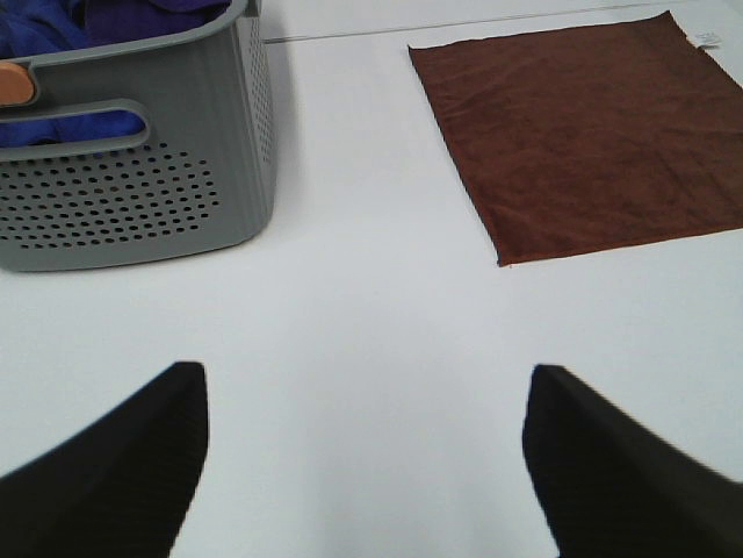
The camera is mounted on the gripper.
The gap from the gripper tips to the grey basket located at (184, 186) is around 32.5 centimeters.
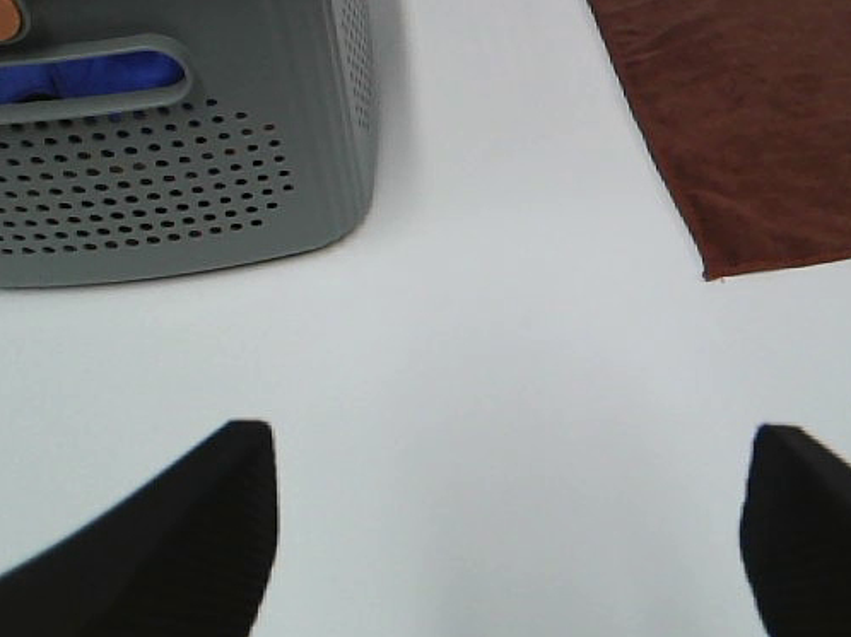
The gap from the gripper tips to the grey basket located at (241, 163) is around 32.5 centimeters.
